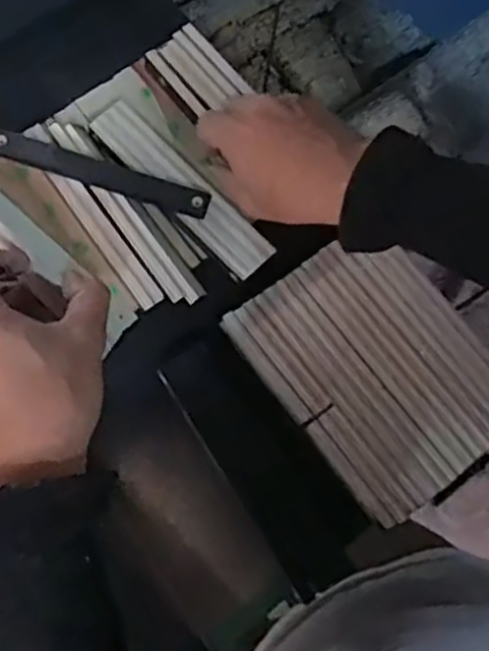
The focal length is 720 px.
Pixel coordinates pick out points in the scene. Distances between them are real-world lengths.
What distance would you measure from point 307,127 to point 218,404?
204 millimetres

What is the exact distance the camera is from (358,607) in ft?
1.791

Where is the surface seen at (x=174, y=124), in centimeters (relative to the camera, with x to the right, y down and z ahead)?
(-5.7, -16.5, 57.4)

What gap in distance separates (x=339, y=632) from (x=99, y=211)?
0.340 meters

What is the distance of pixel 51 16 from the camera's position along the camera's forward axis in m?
0.561

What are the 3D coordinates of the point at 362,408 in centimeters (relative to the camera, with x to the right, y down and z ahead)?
(7.8, 5.5, 51.7)

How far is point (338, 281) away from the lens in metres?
0.538

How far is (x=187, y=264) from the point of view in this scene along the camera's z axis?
0.539 m

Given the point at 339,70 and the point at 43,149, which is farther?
the point at 339,70

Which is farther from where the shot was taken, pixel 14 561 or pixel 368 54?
pixel 368 54

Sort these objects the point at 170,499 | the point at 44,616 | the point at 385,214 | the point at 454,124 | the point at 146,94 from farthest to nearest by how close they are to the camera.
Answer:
the point at 454,124 > the point at 146,94 > the point at 170,499 > the point at 385,214 > the point at 44,616

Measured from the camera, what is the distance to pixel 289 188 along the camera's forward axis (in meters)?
0.433

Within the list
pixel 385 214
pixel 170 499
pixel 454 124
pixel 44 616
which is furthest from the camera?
pixel 454 124

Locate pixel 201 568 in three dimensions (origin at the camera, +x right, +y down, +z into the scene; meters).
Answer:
(-0.030, 0.156, 0.488)

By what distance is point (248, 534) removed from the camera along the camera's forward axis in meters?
0.501

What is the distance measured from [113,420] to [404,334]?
0.215 meters

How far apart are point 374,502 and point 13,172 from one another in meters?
0.356

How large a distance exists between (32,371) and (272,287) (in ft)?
0.775

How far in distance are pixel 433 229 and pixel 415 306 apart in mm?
125

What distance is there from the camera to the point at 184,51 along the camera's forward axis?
0.572 meters

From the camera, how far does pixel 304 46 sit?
0.742 meters

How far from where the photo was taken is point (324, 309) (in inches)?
20.92

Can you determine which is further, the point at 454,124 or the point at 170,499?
the point at 454,124
